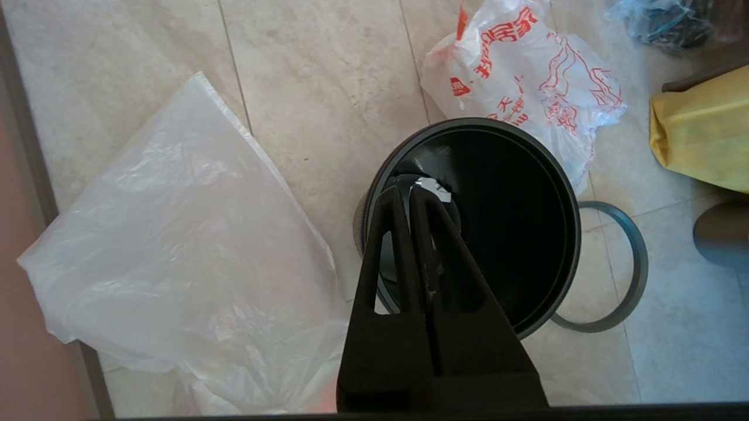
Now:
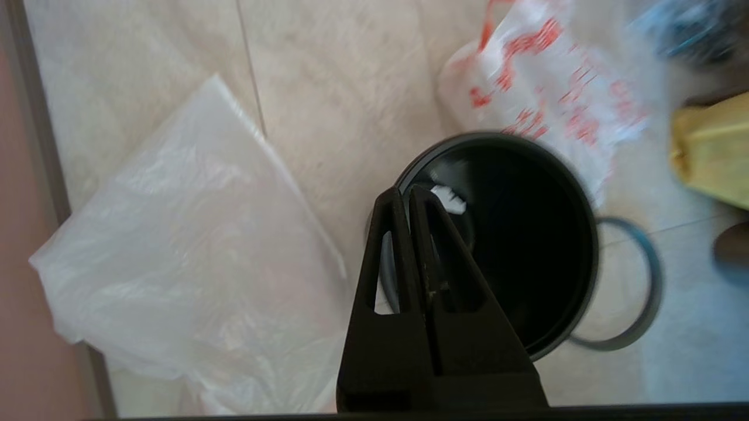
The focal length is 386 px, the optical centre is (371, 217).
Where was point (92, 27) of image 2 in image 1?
[72, 28]
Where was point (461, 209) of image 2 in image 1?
[447, 199]
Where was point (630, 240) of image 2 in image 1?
[614, 223]
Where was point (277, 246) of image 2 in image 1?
[265, 239]
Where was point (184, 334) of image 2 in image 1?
[175, 327]
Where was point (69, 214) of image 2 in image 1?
[56, 214]
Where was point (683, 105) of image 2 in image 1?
[661, 90]
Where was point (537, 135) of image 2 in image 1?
[518, 123]
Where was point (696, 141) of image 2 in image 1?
[674, 125]
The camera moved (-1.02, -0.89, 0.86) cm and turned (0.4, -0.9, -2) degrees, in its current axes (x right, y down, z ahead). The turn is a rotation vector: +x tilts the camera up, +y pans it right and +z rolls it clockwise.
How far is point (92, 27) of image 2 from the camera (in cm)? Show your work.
Same point in image 1: (72, 28)
Lens distortion: small
Corrected for the turn = (72, 28) rotated by (-0.4, 0.9, 2) degrees = (89, 23)
Parallax in y = 23 - 27 = -4 px, too small to triangulate
Depth by eye ≈ 58.1 cm
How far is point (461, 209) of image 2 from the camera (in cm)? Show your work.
Same point in image 1: (447, 199)
Lens distortion: small
Corrected for the turn = (447, 199) rotated by (-0.4, 0.9, 2) degrees = (454, 204)
Parallax in x = 454 - 461 = -7 px, too small to triangulate
Depth by eye ≈ 66.6 cm
